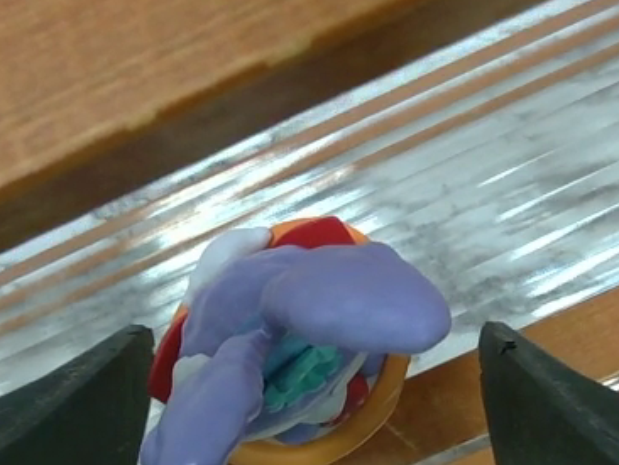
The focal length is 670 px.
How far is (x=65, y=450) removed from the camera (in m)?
0.103

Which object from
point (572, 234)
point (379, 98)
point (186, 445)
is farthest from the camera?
point (379, 98)

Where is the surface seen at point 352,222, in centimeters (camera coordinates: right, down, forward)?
(2.2, -0.5, 33.9)

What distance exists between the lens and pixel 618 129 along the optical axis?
0.323 meters

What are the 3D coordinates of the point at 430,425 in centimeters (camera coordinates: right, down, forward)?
(3.0, 4.8, 16.4)

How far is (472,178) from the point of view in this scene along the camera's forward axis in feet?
1.088

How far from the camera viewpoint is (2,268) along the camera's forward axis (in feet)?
1.204

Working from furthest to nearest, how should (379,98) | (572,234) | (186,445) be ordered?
(379,98), (572,234), (186,445)

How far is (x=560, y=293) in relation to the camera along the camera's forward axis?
12.35 inches

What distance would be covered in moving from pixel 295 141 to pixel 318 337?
257 millimetres

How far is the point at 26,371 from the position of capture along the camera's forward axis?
0.355 meters

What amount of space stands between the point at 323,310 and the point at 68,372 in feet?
0.156

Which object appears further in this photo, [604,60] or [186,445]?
[604,60]

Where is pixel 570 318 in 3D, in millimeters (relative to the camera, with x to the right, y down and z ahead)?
(66, 22, 163)

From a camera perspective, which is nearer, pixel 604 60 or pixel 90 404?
pixel 90 404

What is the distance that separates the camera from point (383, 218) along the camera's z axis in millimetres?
336

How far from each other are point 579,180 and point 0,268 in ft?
1.009

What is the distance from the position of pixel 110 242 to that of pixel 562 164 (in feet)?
0.777

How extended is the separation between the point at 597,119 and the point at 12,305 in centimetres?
32.1

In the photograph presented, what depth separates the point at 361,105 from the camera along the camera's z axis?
34.7cm

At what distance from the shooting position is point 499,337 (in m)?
0.132

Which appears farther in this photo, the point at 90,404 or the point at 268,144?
the point at 268,144

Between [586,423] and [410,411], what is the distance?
0.083 meters
